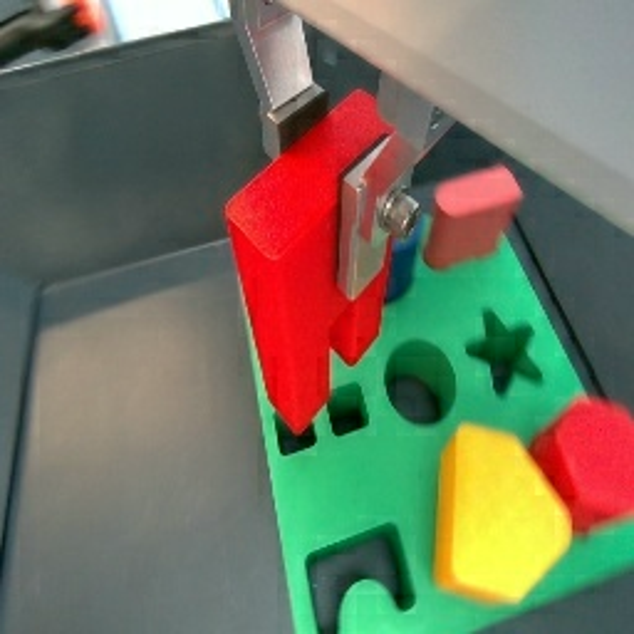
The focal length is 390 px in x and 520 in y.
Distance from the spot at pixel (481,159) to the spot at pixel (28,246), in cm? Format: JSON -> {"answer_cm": 46.7}
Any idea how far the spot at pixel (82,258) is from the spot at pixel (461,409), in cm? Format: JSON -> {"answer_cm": 36.5}
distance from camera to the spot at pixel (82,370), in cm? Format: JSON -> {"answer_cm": 35.3}
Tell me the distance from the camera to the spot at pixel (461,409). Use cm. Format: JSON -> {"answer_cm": 27.5}
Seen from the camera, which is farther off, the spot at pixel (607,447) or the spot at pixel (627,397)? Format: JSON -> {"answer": "spot at pixel (627,397)"}
